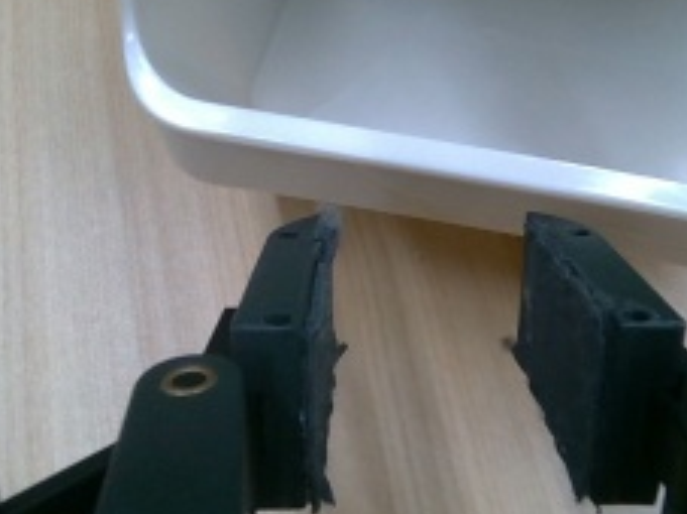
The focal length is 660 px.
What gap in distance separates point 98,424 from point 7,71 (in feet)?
0.367

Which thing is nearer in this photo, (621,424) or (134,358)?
(621,424)

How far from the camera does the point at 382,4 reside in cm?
19.9

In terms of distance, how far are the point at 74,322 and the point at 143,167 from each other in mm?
46

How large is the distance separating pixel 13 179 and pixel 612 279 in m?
0.160

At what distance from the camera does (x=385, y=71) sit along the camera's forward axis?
18.8 cm

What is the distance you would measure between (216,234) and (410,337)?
57 mm

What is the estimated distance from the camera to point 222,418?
0.064 m

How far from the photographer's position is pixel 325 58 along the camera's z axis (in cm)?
19.0

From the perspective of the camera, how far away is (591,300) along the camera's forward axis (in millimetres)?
76

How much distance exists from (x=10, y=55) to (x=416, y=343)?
0.486 ft

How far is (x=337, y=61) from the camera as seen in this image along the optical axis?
190mm

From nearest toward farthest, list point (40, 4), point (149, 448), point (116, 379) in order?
point (149, 448) → point (116, 379) → point (40, 4)

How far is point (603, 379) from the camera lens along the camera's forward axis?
0.240ft

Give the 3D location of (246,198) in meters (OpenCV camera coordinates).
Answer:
(-0.026, -0.016, 0.178)

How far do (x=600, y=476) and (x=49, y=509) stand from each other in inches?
2.33

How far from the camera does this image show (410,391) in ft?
0.513

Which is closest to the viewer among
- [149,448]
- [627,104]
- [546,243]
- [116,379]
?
[149,448]

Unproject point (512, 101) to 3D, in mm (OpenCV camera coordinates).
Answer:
(49, -45, 184)

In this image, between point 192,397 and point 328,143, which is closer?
point 192,397

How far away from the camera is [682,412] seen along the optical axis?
6.9 cm

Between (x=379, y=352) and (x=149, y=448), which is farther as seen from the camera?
(x=379, y=352)

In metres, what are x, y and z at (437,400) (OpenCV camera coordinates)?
(0.022, 0.034, 0.155)
